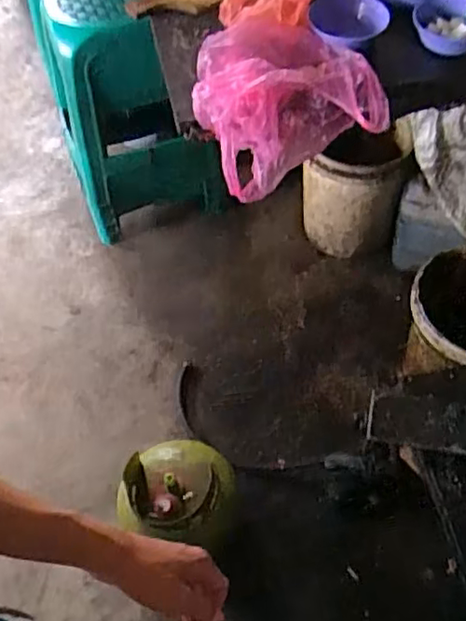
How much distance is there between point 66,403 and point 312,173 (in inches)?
35.78

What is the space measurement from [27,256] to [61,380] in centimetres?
52.4

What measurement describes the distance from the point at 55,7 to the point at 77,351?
0.87m

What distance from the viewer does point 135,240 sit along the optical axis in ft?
6.41

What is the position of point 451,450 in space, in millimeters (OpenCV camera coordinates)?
(326, 209, 900)

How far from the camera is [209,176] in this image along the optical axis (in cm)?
185.3

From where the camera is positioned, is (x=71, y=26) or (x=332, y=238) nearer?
(x=71, y=26)

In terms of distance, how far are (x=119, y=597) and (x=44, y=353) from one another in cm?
71.0

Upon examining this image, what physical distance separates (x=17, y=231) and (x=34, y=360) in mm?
541

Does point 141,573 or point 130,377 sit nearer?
point 141,573

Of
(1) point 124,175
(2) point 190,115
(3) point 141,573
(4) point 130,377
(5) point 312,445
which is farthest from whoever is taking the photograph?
(1) point 124,175

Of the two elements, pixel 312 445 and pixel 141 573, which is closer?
pixel 141 573

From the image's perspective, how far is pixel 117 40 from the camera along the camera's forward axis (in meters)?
1.44

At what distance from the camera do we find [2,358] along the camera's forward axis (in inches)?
68.62

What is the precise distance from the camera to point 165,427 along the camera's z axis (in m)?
1.62

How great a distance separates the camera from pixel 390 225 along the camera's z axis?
5.685 ft

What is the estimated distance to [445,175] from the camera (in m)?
1.54

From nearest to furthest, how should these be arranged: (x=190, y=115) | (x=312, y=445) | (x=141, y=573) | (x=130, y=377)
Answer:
(x=141, y=573) → (x=190, y=115) → (x=312, y=445) → (x=130, y=377)

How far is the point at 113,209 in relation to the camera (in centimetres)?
191.6

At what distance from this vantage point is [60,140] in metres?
2.26

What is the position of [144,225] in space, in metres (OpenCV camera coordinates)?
(-0.271, -0.261, 1.943)

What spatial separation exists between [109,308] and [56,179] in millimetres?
654

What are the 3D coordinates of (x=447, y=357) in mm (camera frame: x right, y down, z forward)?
(447, 97, 1263)
